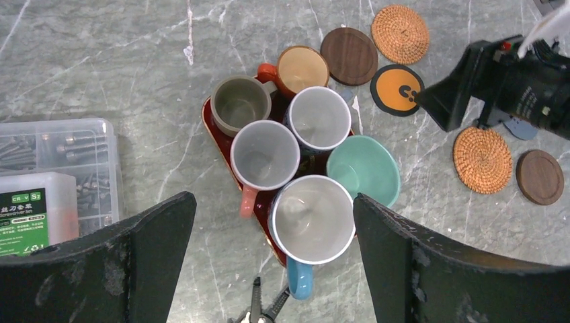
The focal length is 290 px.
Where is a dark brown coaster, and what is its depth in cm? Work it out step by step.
Pixel: (539, 171)
Edges: (527, 152), (552, 202)
Size in the image = √((552 - 527)² + (202 - 152)²) = 56 px
Physical size ≈ 9.0 cm
Distance from the camera = focal length · physical size / size in the image = 290 · 9.0 / 56 = 46.6 cm
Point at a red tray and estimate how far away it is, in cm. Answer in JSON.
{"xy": [313, 164], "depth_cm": 38.6}
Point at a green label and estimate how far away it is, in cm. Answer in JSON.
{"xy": [24, 238], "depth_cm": 23.4}
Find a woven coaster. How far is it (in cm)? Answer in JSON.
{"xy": [481, 153], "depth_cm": 44.8}
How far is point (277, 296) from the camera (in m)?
0.352
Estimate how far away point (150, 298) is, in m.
0.101
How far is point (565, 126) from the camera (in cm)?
26.1
